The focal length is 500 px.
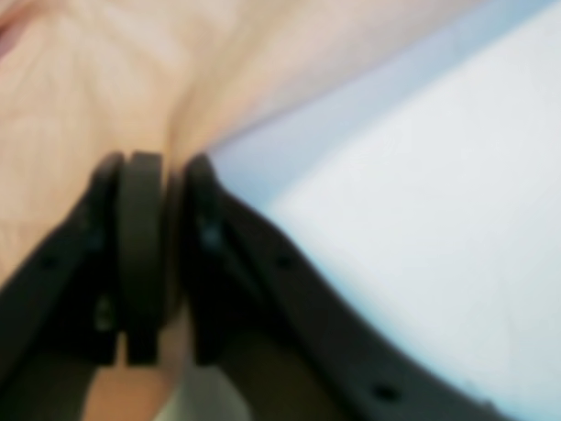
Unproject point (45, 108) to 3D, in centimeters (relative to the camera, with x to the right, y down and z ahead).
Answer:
(-7.4, -3.2, 14.8)

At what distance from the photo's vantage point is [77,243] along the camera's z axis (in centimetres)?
8.2

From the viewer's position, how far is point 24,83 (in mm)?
154

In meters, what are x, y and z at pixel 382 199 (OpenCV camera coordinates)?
(0.018, -0.002, 0.102)

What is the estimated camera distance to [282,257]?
0.09 m

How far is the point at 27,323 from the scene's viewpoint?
0.212 ft

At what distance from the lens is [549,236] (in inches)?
3.56

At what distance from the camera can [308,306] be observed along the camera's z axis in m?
0.07

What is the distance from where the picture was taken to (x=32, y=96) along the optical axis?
0.496 feet

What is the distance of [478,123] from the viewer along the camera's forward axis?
0.10 m

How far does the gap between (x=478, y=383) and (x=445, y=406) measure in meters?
0.03

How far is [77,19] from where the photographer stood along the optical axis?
0.14 m

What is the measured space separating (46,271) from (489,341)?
74 millimetres

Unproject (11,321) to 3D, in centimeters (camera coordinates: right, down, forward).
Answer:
(-3.8, 1.6, 6.4)
